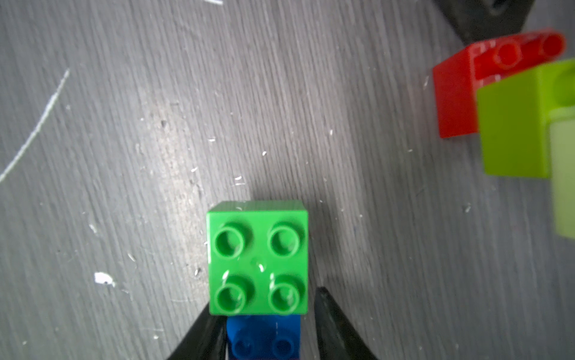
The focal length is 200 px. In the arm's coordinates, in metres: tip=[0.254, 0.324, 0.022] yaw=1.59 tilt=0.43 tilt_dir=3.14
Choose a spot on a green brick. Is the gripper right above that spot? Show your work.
Green brick: pixel (258, 255)
Where the gripper would land: (280, 296)
Offset right in the picture ~ -0.007 m
Offset up in the picture ~ 0.029 m
Picture right, in the arm's axes = (cos(yaw), sin(yaw)) = (cos(1.59), sin(1.59)) = (-0.019, 1.000)
Picture up, in the arm's axes = (-sin(yaw), cos(yaw)) = (-1.000, -0.019)
Move = offset right * picture right + offset up * picture up = -0.007 * (-0.019, 1.000) + 0.029 * (-1.000, -0.019) = (-0.029, -0.008) m
Target = tip + move = (0.254, 0.324) + (-0.029, -0.008) = (0.225, 0.316) m
Length of the move = sqrt((-0.029)**2 + (-0.008)**2) = 0.030 m
Lined up (within 0.02 m)? 0.030 >= 0.02, so no
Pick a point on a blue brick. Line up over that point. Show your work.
Blue brick: pixel (264, 336)
Where the gripper would land: (280, 296)
Offset right in the picture ~ -0.006 m
Offset up in the picture ~ -0.004 m
Picture right, in the arm's axes = (cos(yaw), sin(yaw)) = (cos(1.59), sin(1.59)) = (-0.019, 1.000)
Picture up, in the arm's axes = (-sin(yaw), cos(yaw)) = (-1.000, -0.019)
Move = offset right * picture right + offset up * picture up = -0.006 * (-0.019, 1.000) + (-0.004) * (-1.000, -0.019) = (0.004, -0.006) m
Target = tip + move = (0.254, 0.324) + (0.004, -0.006) = (0.258, 0.318) m
Length of the move = sqrt(0.004**2 + (-0.006)**2) = 0.007 m
Lined up before the move (within 0.02 m)? 0.007 < 0.02, so yes
